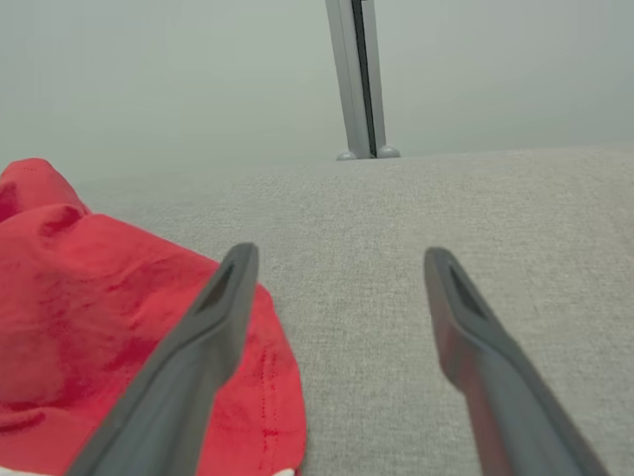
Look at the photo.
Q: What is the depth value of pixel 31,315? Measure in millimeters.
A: About 191 millimeters
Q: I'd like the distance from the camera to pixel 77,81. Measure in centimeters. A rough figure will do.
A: About 75 centimeters
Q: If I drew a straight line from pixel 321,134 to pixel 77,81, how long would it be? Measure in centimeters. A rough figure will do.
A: About 43 centimeters
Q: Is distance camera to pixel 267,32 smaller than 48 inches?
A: Yep
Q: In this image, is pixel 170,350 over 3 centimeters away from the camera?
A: Yep
